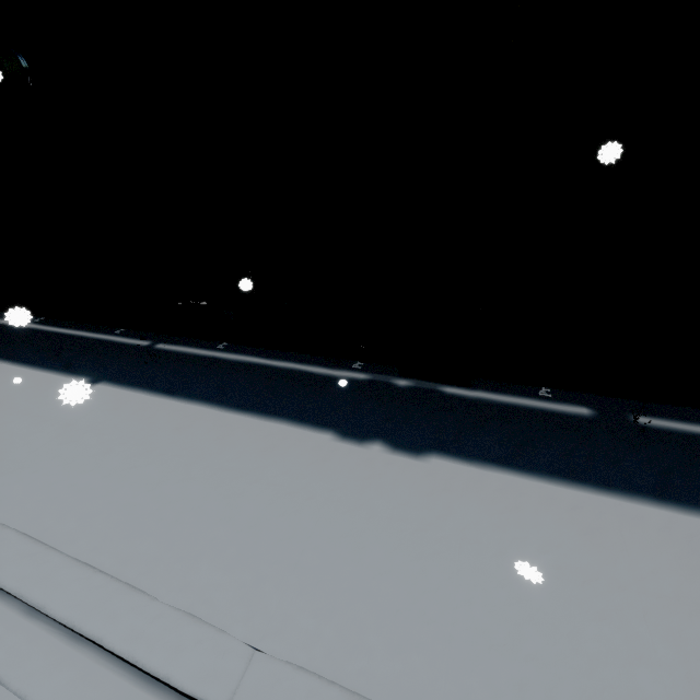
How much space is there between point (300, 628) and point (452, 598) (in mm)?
1137

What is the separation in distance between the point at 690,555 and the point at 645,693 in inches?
46.8

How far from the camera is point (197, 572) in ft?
9.59

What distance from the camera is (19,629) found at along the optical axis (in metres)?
2.84

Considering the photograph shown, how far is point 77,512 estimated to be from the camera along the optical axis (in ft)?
11.5

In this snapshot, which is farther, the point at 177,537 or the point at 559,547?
the point at 177,537

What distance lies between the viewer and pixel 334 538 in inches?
121

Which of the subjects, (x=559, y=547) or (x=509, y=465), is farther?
(x=509, y=465)

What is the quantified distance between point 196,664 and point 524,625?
227 cm

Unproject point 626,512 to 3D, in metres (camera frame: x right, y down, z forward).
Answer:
(2.43, 1.43, 3.08)

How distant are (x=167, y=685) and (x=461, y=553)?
2.35 meters

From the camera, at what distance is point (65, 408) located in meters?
5.01

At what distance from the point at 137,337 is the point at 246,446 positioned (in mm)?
4198

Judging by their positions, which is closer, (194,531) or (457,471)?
(194,531)

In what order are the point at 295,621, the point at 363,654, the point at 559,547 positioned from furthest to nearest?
1. the point at 559,547
2. the point at 295,621
3. the point at 363,654

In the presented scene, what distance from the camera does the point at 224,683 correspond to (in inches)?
89.8

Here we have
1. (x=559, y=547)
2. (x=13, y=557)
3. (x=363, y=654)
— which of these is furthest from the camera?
(x=13, y=557)

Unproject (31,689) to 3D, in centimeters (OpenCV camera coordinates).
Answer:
(-228, 243, 250)

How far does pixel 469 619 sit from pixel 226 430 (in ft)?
10.3

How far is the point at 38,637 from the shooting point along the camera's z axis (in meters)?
2.78

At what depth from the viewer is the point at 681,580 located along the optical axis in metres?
2.60

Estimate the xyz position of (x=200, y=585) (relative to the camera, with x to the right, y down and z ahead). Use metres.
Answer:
(-1.21, 1.91, 2.84)

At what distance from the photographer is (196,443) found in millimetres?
4211
